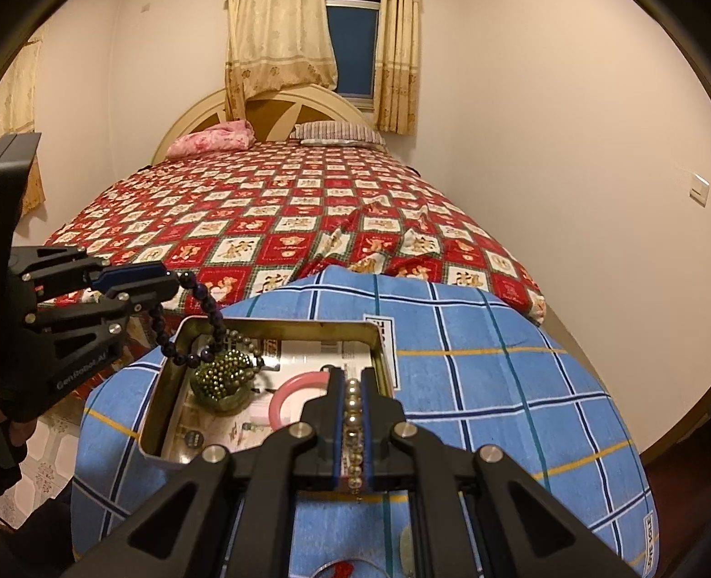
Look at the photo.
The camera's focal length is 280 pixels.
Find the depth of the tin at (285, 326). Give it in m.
about 0.262 m
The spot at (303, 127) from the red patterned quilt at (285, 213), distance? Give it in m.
about 1.485 m
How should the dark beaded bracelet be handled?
Grip it gently and avoid pulling hard, so the string doesn't snap and scatter the beads.
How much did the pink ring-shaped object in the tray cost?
Can't tell from the photo.
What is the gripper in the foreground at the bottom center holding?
A strand of shiny, pale beads.
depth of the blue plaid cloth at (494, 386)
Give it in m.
about 0.257 m
